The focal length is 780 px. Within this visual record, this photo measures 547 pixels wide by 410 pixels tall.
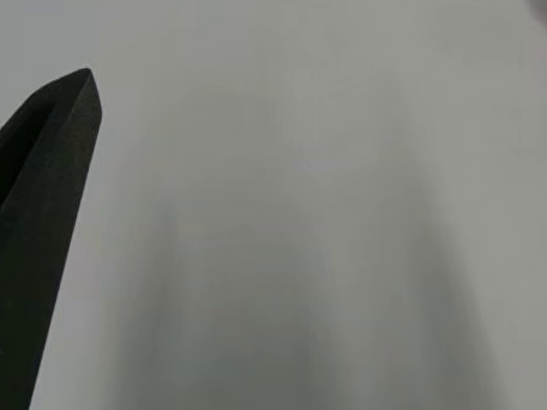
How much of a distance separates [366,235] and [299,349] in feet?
0.182

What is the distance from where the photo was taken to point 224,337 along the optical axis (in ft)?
0.986

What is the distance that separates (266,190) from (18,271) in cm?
25.2

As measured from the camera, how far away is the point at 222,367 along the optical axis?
0.293 meters

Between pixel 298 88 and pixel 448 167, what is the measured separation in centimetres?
9.1

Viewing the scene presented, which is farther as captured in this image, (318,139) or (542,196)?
(318,139)

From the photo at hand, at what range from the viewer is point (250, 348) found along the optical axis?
11.62 inches

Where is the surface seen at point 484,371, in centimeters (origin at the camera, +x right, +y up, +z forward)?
(7.4, -5.7, 27.0)

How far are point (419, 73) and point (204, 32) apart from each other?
0.125 meters

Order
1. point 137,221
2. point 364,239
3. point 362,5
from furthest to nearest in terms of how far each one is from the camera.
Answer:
point 362,5 > point 137,221 > point 364,239

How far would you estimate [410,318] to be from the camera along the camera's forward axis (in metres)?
0.288

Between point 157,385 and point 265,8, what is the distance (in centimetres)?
22.3

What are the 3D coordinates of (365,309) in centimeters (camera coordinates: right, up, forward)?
(3.5, -3.9, 29.5)

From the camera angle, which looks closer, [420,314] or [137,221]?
[420,314]

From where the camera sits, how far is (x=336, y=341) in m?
0.289

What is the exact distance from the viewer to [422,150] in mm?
339

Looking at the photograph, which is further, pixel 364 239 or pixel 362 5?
pixel 362 5

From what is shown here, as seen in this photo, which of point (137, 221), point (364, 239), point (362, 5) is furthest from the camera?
point (362, 5)

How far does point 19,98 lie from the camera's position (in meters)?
0.418

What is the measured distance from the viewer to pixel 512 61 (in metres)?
0.362

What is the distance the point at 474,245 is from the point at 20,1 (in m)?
0.327

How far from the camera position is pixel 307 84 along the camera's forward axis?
381 mm

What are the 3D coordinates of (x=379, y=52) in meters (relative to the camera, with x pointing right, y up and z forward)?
(0.055, 0.078, 0.386)
